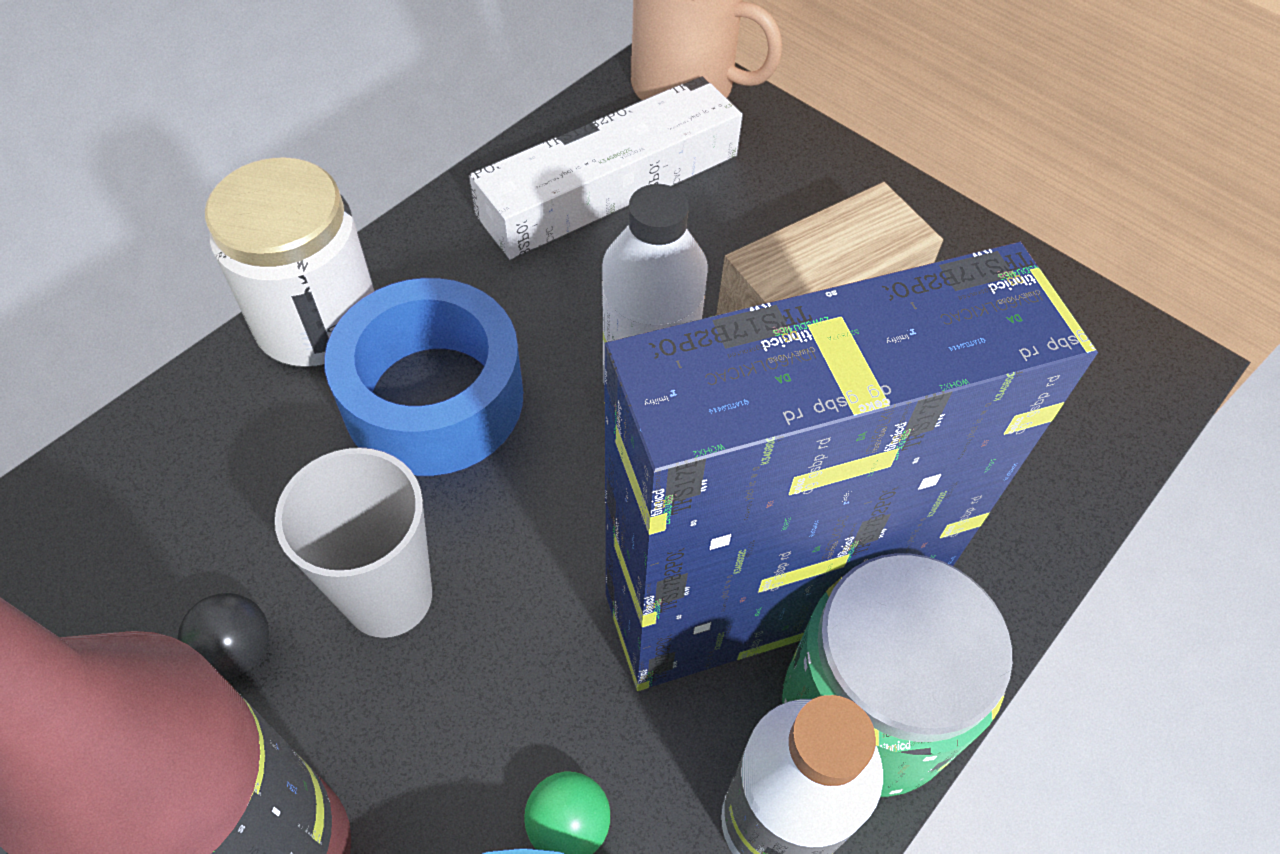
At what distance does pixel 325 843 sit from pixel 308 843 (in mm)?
24

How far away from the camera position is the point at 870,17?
29.72 inches

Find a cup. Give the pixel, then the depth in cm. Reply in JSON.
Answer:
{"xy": [358, 530], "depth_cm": 53.0}

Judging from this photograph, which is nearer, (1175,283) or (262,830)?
(262,830)

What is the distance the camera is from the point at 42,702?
0.263 metres

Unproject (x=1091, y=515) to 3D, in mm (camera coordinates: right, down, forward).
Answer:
(261, 51, 589)

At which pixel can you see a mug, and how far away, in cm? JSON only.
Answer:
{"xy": [695, 44], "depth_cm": 71.2}

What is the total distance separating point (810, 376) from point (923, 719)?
162 millimetres

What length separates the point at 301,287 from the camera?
1.858 feet

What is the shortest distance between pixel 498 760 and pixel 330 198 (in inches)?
12.38

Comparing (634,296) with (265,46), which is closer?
(634,296)

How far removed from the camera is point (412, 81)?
6.576 feet

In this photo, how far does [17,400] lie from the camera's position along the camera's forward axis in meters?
1.581

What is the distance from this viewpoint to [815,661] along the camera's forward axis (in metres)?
0.449

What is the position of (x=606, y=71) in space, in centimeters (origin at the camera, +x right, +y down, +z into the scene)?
(-2.6, -27.5, 78.8)

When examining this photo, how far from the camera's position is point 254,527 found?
0.571 m

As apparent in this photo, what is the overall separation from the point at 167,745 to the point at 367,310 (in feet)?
1.097

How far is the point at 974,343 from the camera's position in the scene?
1.200 ft

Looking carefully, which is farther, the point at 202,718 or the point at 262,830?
the point at 262,830
